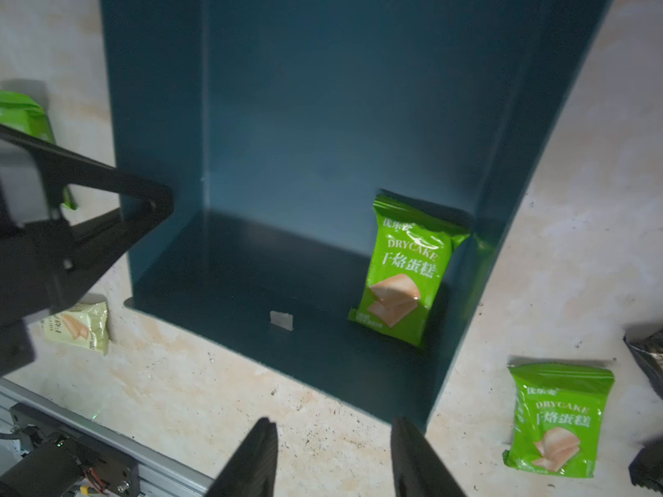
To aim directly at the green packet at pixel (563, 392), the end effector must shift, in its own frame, down.
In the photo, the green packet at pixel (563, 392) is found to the right of the gripper.
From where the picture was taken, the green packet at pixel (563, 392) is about 16.8 cm away.
